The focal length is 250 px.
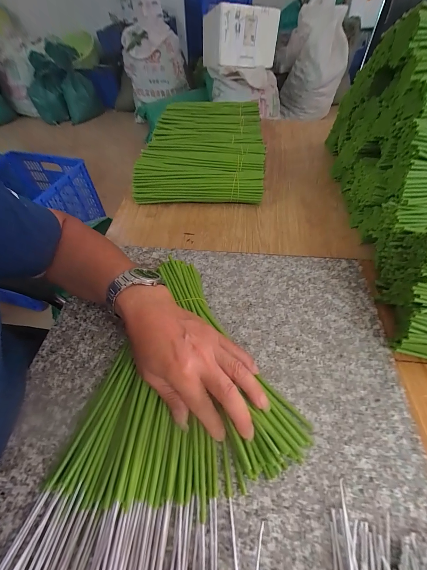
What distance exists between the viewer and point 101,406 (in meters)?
0.278

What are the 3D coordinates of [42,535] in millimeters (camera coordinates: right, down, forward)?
(-152, 222, 221)

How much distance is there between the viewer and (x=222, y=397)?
0.236 m

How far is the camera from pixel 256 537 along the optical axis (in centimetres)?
21.8

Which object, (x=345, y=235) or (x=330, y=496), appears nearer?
(x=330, y=496)

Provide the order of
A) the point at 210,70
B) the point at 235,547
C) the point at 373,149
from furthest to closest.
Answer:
1. the point at 210,70
2. the point at 373,149
3. the point at 235,547

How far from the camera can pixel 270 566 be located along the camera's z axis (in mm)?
207

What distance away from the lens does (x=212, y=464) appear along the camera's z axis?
24.3 centimetres

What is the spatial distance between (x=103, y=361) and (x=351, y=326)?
0.331 meters

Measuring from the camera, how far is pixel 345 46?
178.3 cm

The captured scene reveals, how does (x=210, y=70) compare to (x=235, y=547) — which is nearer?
(x=235, y=547)

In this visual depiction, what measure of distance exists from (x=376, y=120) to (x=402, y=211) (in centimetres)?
20.4

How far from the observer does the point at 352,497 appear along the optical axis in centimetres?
23.2

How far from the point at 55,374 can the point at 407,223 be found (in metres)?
0.500

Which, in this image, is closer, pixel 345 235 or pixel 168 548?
pixel 168 548

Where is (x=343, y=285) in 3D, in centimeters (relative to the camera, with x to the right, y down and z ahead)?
(19.9, 0.1, 38.1)

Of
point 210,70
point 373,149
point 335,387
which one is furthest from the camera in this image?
point 210,70

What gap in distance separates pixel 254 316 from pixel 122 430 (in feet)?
0.686

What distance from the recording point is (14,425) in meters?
0.276

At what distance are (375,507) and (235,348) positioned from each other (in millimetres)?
188

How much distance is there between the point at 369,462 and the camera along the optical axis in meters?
0.247

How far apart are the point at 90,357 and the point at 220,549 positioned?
0.785 ft

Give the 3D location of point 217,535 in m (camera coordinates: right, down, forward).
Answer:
(0.003, 0.220, 0.219)
